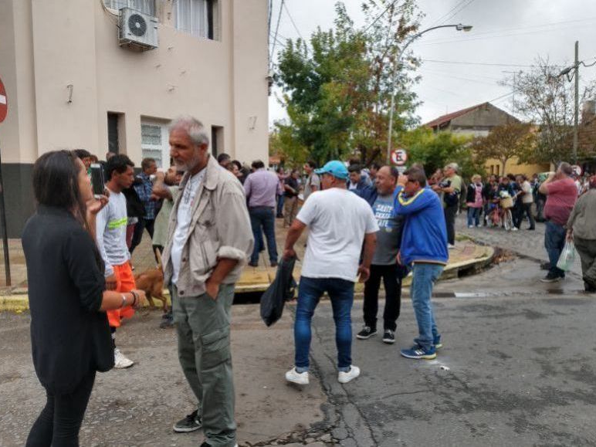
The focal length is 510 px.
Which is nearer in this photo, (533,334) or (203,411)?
(203,411)

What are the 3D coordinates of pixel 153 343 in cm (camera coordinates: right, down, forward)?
(-148, 123, 521)

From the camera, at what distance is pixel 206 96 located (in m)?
12.7

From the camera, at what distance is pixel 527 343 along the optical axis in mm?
5154

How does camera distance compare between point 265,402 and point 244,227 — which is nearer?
point 244,227

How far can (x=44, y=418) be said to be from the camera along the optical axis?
2.51m

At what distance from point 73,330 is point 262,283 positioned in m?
5.11

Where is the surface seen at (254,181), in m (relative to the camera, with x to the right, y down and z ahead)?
(-0.72, -0.69, 8.37)

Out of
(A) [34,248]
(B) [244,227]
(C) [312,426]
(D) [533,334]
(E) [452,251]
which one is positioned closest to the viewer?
(A) [34,248]

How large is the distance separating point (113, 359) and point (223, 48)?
1168 cm

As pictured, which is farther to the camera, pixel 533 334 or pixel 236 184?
pixel 533 334

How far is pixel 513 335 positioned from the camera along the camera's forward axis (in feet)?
17.7

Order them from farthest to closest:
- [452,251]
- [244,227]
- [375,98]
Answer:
1. [375,98]
2. [452,251]
3. [244,227]

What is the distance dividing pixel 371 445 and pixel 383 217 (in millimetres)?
2467

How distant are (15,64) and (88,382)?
369 inches

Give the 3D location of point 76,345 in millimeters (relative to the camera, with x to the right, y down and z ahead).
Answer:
(-1021, 563, 2348)

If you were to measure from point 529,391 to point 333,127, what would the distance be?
52.8 feet

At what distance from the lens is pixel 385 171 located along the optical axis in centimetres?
513

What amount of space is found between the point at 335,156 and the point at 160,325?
18340mm

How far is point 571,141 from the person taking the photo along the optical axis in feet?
88.6

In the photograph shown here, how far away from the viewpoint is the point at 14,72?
32.2 ft

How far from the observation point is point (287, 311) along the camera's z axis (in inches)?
253

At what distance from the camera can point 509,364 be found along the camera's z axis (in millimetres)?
4568
